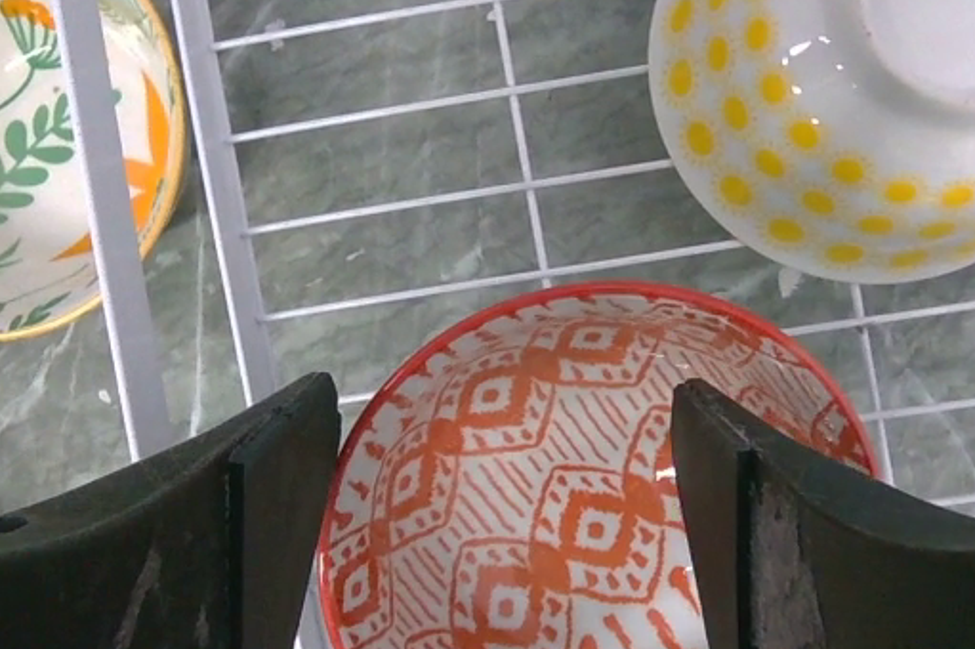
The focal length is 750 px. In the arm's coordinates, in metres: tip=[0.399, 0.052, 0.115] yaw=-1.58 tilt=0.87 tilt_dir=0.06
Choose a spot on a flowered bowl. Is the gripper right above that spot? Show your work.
Flowered bowl: at (890, 31)
Going straight down, the gripper lands at: (523, 378)
Gap right in the image ≈ 0.075 m
Gap up in the image ≈ 0.074 m
Image right, in the arm's axes = (cos(yaw), sin(yaw)) = (cos(-1.58), sin(-1.58)) = (-0.009, -1.000)
Image up, in the arm's axes = (-sin(yaw), cos(yaw)) = (1.000, -0.009)
Move = gap right · image right + gap up · image up = 0.075 · (-0.009, -1.000) + 0.074 · (1.000, -0.009) = (0.073, -0.076) m
Goal = tip + move = (0.399, 0.052) + (0.073, -0.076) = (0.472, -0.024) m
Length of the move = √(0.073² + (-0.076)²) = 0.105 m
Lined up (within 0.02 m)? 0.105 ≥ 0.02, so no
